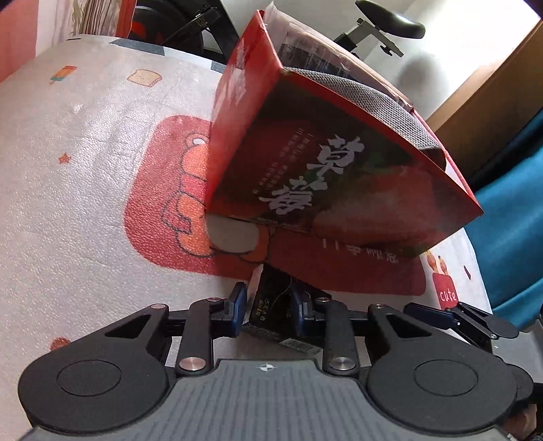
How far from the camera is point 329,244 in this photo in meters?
0.244

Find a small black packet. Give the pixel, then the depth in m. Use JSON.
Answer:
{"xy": [272, 300], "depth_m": 0.141}

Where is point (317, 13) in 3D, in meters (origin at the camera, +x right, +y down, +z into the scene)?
(0.195, -0.856, 0.776)

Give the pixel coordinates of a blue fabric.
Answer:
[510,237]

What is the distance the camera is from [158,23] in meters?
0.527

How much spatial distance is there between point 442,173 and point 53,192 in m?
0.299

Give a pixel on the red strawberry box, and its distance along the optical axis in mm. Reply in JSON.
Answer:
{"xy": [340, 169], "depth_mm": 163}

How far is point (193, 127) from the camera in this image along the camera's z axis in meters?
0.244

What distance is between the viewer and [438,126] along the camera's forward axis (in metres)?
0.584

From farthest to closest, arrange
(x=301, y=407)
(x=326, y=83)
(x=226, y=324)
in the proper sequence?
1. (x=326, y=83)
2. (x=226, y=324)
3. (x=301, y=407)

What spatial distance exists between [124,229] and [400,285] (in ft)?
0.950

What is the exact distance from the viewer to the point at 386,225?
23.0cm

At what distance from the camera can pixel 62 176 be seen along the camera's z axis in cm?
14.1

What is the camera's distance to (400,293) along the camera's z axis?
0.860 feet

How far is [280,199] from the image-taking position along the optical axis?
185 mm

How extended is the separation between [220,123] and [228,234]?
96mm

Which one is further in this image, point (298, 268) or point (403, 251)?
point (403, 251)

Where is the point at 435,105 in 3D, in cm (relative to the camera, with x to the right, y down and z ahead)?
(50.6, -35.7, 60.6)

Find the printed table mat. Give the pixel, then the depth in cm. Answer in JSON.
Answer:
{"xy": [84, 169], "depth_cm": 15.5}

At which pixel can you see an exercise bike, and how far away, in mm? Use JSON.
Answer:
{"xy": [390, 26], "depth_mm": 553}

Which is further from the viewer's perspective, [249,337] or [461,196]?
[461,196]

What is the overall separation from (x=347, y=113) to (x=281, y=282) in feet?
0.344
